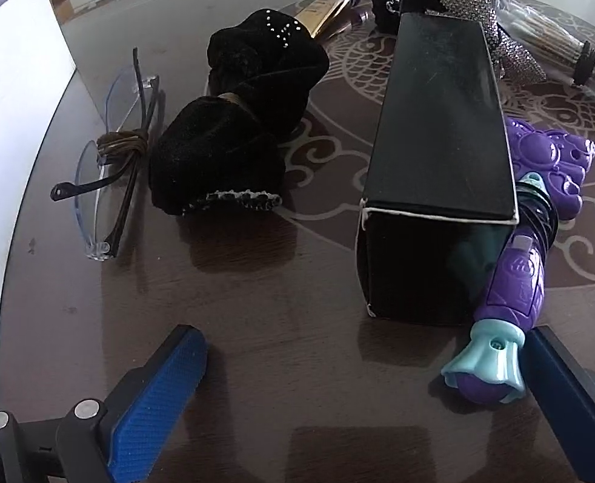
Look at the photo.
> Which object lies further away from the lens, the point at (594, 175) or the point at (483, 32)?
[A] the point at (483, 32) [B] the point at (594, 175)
B
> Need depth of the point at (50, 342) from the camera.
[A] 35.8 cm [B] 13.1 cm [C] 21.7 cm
B
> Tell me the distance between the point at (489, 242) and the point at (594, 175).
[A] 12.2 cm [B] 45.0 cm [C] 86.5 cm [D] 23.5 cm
A
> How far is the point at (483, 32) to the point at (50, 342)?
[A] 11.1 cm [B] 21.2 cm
B
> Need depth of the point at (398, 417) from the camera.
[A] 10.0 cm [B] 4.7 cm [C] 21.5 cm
A
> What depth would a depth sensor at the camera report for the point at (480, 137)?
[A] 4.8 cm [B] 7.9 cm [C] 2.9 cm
B
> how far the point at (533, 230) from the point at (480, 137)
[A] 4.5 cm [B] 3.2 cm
A
